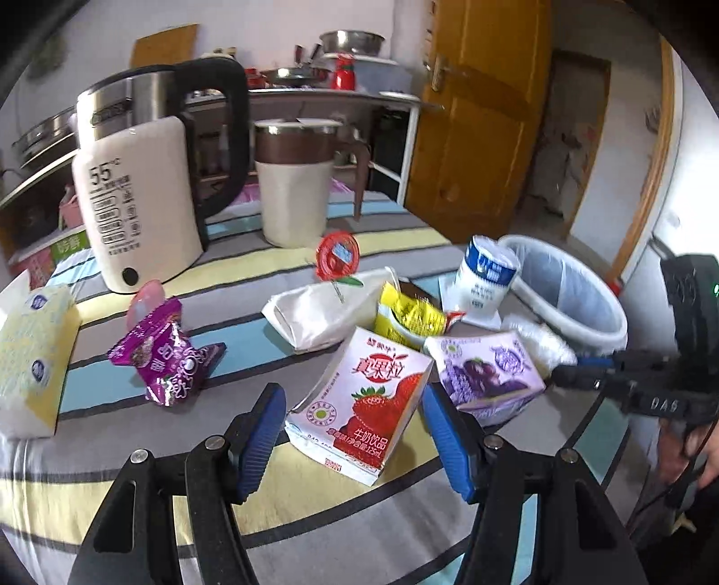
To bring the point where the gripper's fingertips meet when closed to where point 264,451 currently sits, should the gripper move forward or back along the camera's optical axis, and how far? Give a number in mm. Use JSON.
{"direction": "back", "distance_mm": 45}

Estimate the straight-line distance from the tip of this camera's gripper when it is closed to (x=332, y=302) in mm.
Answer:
63

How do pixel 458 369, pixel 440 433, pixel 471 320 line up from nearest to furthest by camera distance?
pixel 440 433 → pixel 458 369 → pixel 471 320

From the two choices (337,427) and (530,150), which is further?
(530,150)

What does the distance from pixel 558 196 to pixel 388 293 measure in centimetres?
403.0

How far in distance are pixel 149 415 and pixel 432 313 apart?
0.643ft

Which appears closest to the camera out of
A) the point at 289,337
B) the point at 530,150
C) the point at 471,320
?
the point at 289,337

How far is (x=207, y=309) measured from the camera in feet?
0.693

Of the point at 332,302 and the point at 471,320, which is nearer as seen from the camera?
the point at 332,302

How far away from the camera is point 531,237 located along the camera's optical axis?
1.880 m

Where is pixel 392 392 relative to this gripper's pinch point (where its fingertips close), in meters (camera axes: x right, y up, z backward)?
(0.018, -0.003, -0.001)

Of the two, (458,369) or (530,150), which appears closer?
(458,369)

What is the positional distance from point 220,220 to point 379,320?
291 millimetres

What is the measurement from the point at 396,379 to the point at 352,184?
1.360 m

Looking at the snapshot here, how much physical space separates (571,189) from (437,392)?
4.017 metres

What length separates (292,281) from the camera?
0.249m

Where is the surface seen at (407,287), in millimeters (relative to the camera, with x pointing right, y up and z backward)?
(45, 23, -239)

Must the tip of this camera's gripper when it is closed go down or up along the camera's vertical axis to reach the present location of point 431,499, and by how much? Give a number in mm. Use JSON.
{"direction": "down", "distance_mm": 65}

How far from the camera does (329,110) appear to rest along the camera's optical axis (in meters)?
0.997

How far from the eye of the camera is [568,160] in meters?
2.391

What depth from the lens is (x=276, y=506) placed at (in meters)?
0.113

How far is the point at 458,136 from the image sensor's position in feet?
3.348

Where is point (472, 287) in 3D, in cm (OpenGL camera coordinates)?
(9.7, 2.2, -21.4)

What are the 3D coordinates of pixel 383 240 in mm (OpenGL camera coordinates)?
(33, 89, -325)

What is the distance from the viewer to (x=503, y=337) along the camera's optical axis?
16.6 centimetres

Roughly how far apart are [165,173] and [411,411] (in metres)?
0.273

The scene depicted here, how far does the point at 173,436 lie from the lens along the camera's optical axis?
12.9cm
